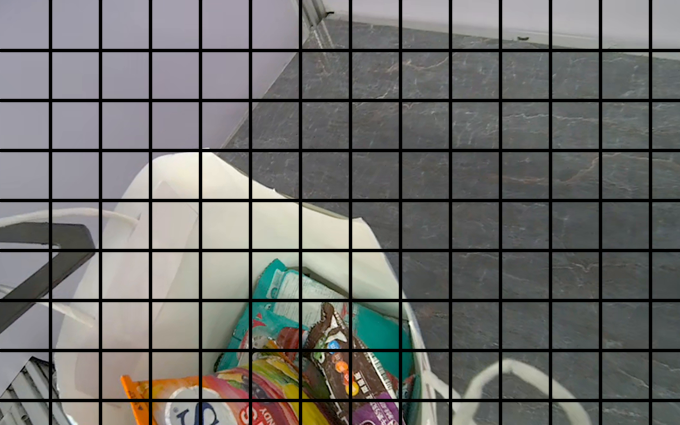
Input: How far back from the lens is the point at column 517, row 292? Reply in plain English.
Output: It's roughly 43.8 cm from the lens.
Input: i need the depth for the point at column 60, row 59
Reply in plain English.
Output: The depth is 51.1 cm.
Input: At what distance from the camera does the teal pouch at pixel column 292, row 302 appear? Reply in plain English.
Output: It's about 33.3 cm away.
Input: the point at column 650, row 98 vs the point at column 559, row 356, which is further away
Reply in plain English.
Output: The more distant is the point at column 650, row 98.
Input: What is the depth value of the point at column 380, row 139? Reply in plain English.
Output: Its depth is about 59.8 cm.
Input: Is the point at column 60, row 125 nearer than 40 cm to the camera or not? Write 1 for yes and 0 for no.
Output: 0
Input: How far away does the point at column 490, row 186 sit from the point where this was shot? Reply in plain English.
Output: That's 50.9 cm.
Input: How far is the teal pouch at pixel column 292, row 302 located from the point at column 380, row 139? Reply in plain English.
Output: Estimated: 32.0 cm.
